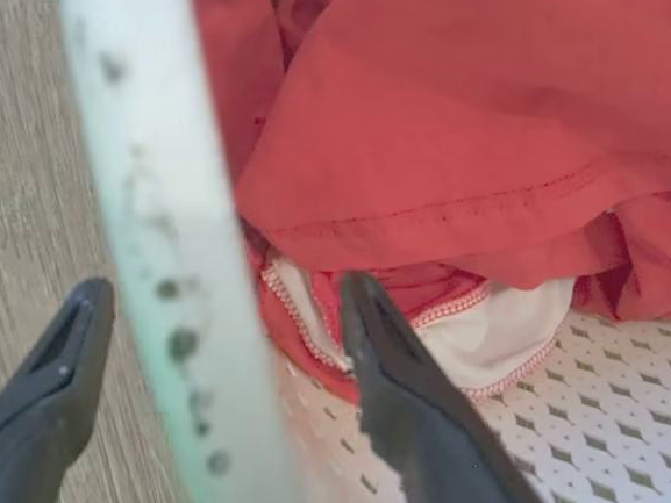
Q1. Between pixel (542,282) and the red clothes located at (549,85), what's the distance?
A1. 2.4 inches

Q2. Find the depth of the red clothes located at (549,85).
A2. 5.2 inches

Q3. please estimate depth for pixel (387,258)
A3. 6.2 inches

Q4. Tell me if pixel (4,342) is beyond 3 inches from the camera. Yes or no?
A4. Yes

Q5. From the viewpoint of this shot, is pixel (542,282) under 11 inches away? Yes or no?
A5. Yes

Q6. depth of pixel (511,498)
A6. 2.7 inches

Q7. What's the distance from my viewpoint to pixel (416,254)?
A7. 6.1 inches

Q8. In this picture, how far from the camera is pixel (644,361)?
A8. 7.9 inches

